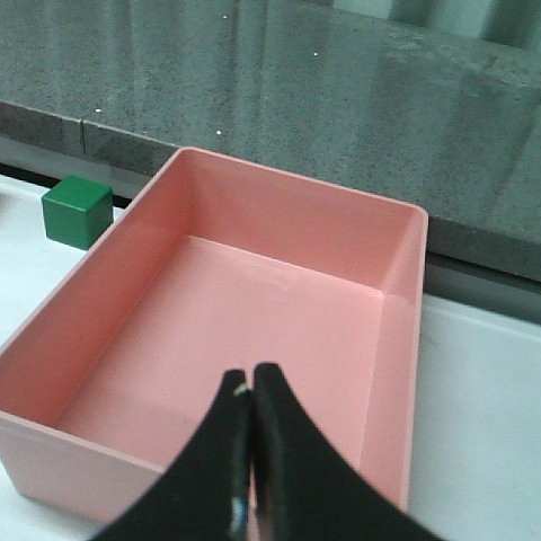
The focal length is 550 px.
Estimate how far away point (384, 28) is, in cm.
96.8
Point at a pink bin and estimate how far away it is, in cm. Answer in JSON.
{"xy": [388, 372], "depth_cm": 42.0}
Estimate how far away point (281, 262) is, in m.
0.571
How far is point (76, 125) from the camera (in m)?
0.559
